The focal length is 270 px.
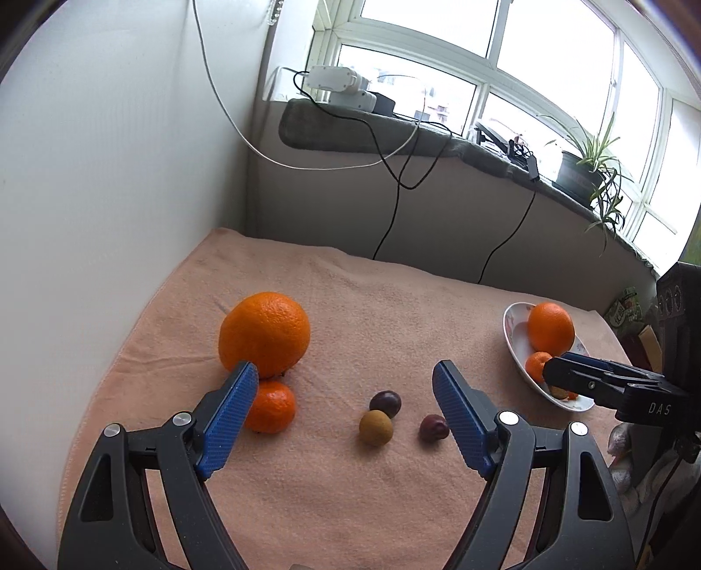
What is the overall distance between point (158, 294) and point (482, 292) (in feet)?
1.415

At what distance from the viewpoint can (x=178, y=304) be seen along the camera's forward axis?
0.234 m

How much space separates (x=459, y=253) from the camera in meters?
0.506

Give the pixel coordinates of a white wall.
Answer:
(110,197)

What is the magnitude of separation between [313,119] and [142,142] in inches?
11.89

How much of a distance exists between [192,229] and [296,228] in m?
0.235

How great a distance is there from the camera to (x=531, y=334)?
28.4cm

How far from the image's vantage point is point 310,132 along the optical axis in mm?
387

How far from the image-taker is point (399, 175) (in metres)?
0.425

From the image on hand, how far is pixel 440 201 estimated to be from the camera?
1.465 ft

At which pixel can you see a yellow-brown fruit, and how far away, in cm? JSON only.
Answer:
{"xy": [375, 428], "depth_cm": 17.1}

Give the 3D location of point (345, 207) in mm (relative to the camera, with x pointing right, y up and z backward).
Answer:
(1, 151, -464)

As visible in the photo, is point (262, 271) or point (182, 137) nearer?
point (182, 137)

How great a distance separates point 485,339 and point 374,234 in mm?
283

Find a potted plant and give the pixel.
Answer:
[586,171]

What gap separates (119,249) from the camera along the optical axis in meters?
0.157

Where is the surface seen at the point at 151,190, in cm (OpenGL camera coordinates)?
(-17.4, 9.1, -18.3)

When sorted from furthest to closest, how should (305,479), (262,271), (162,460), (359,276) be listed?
(359,276) > (262,271) > (305,479) > (162,460)

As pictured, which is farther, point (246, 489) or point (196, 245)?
point (196, 245)

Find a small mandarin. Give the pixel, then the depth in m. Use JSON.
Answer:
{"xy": [271, 406], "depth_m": 0.159}

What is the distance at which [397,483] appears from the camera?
15.5 cm
